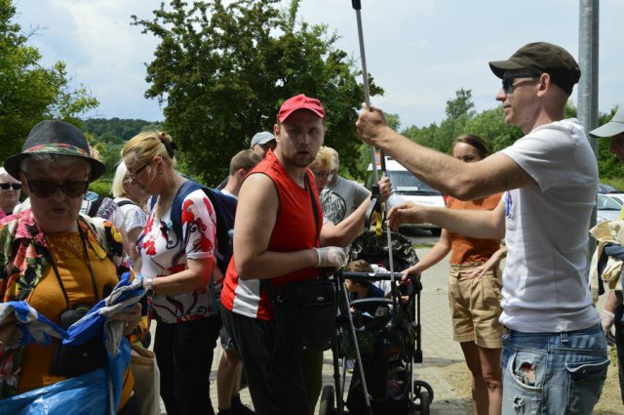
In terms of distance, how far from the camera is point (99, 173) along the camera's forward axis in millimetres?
2715

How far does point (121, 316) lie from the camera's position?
2.41 metres

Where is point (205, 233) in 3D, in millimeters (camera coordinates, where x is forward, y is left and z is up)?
(3463, 589, -145)

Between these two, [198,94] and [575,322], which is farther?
[198,94]

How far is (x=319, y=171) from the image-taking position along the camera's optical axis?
5.65m

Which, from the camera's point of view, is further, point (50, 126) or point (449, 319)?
point (449, 319)

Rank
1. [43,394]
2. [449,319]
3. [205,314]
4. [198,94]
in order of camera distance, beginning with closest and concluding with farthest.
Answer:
[43,394]
[205,314]
[449,319]
[198,94]

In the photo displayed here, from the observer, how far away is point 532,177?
2.26 m

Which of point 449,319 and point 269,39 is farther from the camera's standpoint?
point 269,39

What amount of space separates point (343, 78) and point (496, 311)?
71.8 ft

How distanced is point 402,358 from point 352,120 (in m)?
20.9

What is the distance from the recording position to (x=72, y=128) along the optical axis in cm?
266

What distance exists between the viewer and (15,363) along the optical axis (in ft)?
7.54

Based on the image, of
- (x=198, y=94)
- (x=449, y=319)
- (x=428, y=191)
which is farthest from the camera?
(x=198, y=94)

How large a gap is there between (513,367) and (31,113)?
65.6ft

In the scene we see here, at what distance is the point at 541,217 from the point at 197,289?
1.95 meters

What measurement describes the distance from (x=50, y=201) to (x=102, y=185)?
2938cm

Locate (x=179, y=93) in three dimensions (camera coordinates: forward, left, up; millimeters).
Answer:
(24750, 5208, 4497)

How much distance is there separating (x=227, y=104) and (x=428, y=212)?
68.9 feet

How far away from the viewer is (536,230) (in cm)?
238

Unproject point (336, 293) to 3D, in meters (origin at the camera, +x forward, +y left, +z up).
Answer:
(3.45, -0.14, -0.47)

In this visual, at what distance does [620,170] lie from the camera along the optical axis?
38.8 m

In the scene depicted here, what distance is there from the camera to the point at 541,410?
7.64 feet
